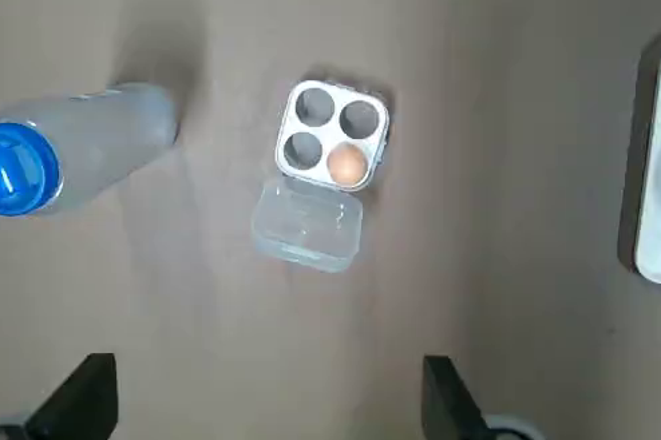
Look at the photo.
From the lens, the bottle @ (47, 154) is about 34.7 cm away.
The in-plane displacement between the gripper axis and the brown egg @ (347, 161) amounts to 4.8 cm to the right and 3.8 cm up.
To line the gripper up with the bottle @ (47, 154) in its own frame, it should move 16.5 cm to the left and 5.3 cm up.
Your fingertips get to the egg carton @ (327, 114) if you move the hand 2.9 cm to the right, 8.4 cm up and 39.5 cm forward.
